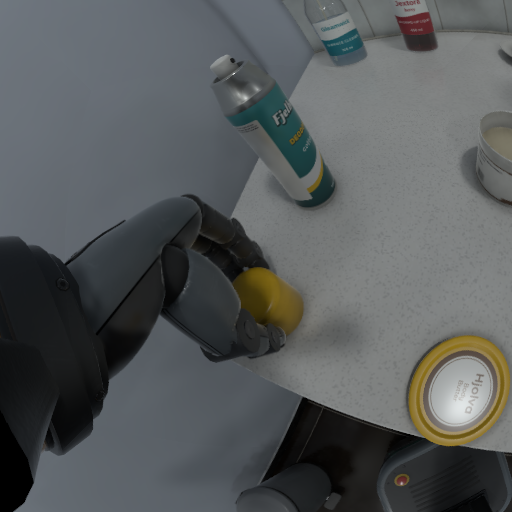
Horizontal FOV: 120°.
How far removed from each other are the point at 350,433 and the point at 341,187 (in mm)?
1025

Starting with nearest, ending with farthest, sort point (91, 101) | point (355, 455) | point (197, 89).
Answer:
point (91, 101) < point (197, 89) < point (355, 455)

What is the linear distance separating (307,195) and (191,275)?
153 millimetres

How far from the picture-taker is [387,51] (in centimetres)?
27.6

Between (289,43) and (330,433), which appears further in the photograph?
(330,433)

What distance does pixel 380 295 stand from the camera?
15.7 cm

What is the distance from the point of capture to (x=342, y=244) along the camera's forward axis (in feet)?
0.632

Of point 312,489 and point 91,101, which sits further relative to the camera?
point 312,489

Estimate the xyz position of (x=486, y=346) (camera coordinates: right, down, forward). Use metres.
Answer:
(0.138, 0.054, 0.092)

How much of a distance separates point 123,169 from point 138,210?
0.069 m

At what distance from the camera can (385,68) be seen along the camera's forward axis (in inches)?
10.19

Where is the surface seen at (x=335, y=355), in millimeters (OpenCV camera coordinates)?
(57, 71, 157)

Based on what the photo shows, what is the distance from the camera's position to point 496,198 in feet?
0.387

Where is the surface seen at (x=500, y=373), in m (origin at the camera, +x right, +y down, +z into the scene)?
(0.145, 0.070, 0.079)

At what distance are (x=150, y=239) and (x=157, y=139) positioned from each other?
348mm

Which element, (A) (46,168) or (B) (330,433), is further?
(B) (330,433)

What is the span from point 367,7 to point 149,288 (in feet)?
1.903

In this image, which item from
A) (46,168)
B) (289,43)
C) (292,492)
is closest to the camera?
(46,168)

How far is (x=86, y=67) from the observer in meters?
0.222

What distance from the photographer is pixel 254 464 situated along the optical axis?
70.9 cm

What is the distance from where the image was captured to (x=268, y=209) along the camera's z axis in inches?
10.28

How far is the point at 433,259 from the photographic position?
143 millimetres

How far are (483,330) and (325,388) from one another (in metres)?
0.117
